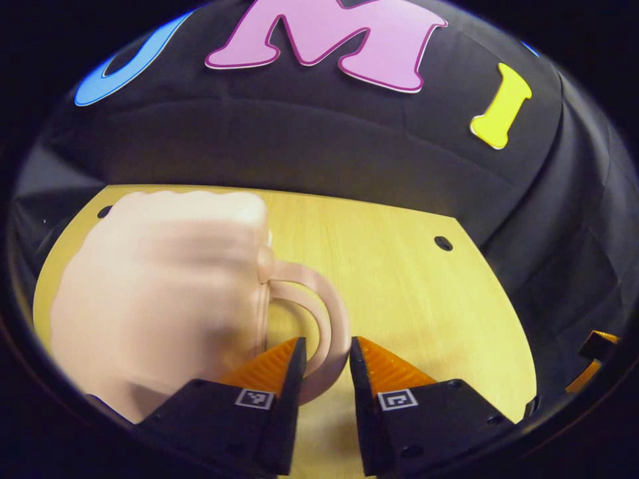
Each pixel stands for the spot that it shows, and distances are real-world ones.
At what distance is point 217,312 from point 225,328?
0.014 m

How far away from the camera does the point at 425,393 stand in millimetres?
53

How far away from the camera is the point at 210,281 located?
139mm

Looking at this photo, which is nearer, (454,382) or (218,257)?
(454,382)

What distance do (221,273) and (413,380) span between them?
14.3cm

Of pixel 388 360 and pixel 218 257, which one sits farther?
pixel 218 257

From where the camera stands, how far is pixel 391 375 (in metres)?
0.072

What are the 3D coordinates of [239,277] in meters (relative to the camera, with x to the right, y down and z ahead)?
(-0.059, 0.031, 0.146)

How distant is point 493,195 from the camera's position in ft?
1.247

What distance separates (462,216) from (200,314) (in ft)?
1.897

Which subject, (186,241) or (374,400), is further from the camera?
(186,241)

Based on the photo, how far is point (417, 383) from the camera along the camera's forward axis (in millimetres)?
62

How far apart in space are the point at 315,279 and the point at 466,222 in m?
0.517

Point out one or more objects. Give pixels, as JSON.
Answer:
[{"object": "curved pink plastic carry handle", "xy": [329, 319]}, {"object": "yellow wooden worktop", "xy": [409, 299]}]

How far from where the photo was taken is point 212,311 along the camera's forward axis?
0.421 feet

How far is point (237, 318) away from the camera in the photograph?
0.133 m

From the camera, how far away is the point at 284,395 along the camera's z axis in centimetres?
6.0

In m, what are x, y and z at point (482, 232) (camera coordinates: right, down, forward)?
(0.459, -0.025, 0.471)
